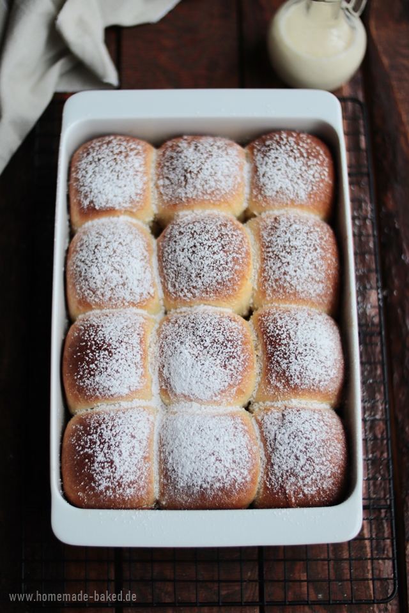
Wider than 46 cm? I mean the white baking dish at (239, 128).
no

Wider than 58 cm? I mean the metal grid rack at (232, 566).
no

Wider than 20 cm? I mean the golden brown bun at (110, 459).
no

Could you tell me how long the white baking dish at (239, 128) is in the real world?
The object referred to as the white baking dish at (239, 128) is roughly 36.4 cm long.

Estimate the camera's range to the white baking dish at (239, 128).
The z-distance from the camera to the white baking dish at (239, 128) is 70.3 cm.

